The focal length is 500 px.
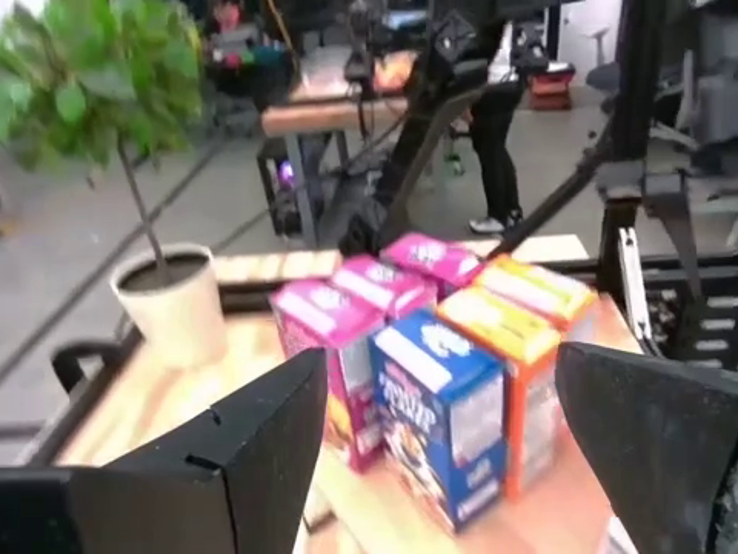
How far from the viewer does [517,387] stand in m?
0.273

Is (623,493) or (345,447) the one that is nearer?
(623,493)

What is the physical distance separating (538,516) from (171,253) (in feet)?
2.011

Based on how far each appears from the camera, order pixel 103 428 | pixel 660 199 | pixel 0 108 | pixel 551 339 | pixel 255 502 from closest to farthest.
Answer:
pixel 255 502 → pixel 551 339 → pixel 660 199 → pixel 0 108 → pixel 103 428

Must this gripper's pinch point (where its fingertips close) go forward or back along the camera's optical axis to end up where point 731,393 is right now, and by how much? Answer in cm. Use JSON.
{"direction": "back", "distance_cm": 4.9}

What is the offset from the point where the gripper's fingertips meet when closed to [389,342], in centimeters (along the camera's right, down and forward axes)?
(-0.3, 1.7, 17.8)

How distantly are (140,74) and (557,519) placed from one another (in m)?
0.525

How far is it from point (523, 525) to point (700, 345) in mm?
710

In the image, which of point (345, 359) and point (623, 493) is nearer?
point (623, 493)

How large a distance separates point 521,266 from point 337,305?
0.411 feet

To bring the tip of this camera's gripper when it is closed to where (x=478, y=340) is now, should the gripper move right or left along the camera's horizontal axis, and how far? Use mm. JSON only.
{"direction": "right", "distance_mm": 48}

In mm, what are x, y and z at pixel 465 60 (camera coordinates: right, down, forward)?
(93, -209, 477)

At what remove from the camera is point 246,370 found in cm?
74.0

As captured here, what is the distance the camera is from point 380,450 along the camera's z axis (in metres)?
0.360

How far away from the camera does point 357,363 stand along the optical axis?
0.312m

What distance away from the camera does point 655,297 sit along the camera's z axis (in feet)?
2.534

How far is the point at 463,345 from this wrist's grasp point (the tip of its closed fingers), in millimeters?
172

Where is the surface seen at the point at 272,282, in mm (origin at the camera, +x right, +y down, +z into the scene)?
(-171, 10, 902)

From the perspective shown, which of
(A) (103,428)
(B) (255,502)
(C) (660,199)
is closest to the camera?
(B) (255,502)

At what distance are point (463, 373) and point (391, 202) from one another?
0.358 m

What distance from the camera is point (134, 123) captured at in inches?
19.78

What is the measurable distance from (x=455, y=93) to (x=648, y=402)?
0.477m

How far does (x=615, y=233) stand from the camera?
0.706 meters

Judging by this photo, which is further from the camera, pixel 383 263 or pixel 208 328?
pixel 208 328

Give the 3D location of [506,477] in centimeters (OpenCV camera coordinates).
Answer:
(8.9, 13.0, 31.5)

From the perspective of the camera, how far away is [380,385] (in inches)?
12.12

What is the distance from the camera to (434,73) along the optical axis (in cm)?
48.8
